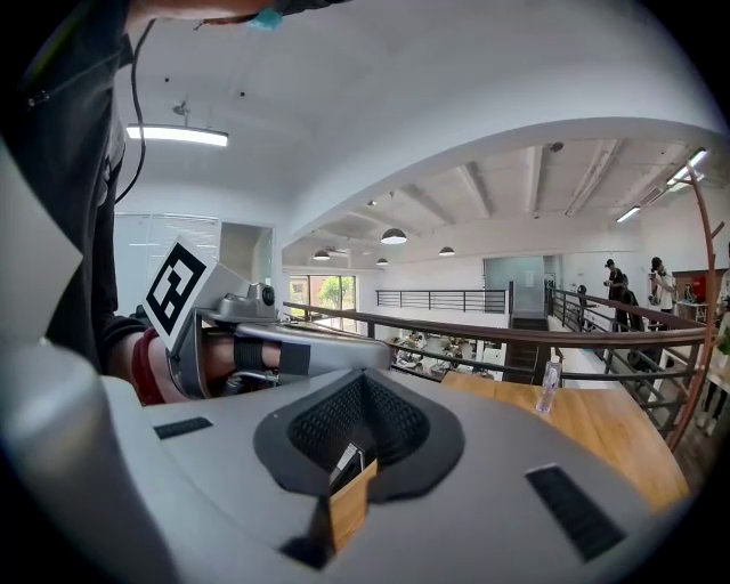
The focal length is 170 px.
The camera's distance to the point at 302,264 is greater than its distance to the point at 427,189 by 1.44 metres.
